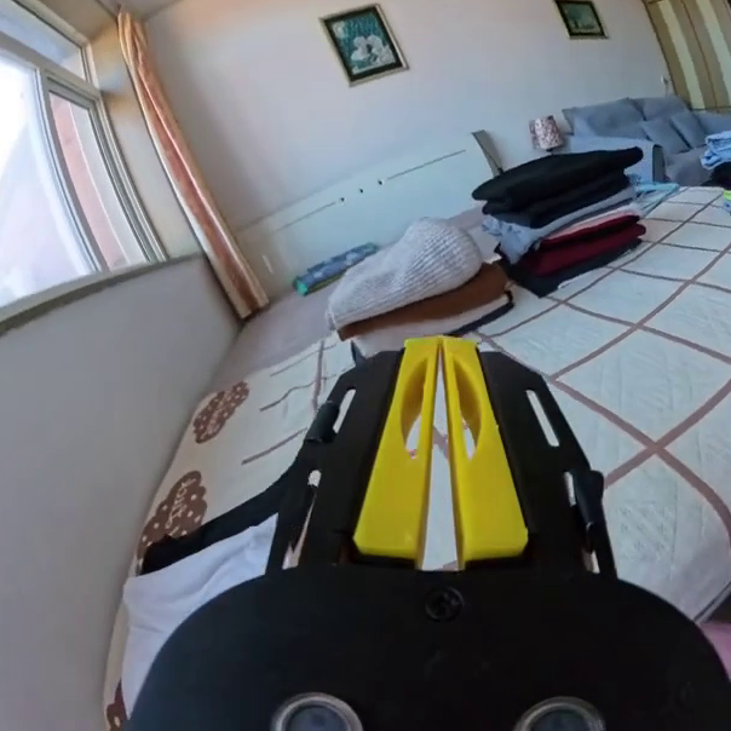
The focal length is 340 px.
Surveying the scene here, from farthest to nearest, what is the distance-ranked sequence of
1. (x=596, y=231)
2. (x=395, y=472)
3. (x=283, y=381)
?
(x=283, y=381)
(x=596, y=231)
(x=395, y=472)

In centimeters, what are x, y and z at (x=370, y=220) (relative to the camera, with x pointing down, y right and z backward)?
(-119.4, 2.0, -268.1)

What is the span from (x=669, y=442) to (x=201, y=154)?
126.71 inches

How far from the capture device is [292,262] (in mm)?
2769

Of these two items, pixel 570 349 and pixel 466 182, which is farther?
pixel 466 182

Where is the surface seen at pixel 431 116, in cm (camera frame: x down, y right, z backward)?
(-208.7, 47.9, -236.0)

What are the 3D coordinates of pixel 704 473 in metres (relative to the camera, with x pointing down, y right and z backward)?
(0.140, 0.394, -0.261)

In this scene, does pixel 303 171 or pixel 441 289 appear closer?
pixel 441 289

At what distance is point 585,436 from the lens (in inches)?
16.48

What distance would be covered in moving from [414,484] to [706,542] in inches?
15.58

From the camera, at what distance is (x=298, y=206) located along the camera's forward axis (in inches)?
102.29

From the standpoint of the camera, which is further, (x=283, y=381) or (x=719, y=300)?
(x=283, y=381)

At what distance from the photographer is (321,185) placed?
2552mm

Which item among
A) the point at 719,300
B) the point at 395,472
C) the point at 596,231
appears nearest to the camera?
the point at 395,472

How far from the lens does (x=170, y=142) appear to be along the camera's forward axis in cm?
184.7

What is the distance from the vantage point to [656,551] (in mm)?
242

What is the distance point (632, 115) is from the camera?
2068 millimetres

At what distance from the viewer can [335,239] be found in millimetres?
2721

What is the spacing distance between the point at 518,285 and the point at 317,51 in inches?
105.79

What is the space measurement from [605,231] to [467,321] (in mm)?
485

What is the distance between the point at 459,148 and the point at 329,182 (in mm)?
1137

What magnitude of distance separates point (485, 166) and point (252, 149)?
6.493 ft

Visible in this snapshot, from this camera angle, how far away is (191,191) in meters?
2.01
